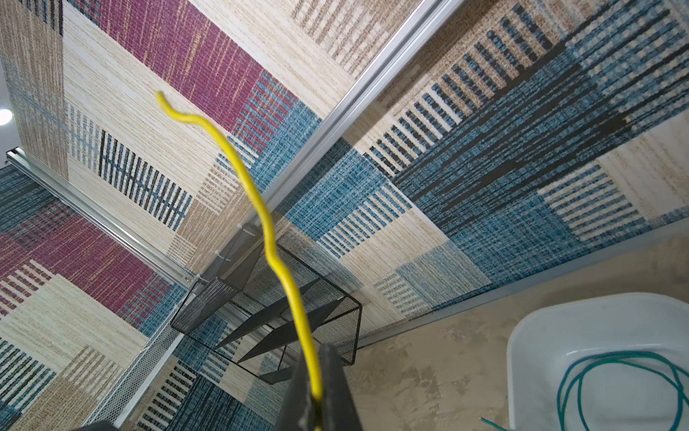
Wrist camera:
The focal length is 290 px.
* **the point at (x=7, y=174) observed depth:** 64.1 centimeters.
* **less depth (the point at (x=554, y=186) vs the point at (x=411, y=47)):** The point at (x=411, y=47).
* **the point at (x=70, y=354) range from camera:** 59.2 centimeters.
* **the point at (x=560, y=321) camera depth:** 35.6 centimeters.
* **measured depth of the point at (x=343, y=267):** 63.0 centimeters.
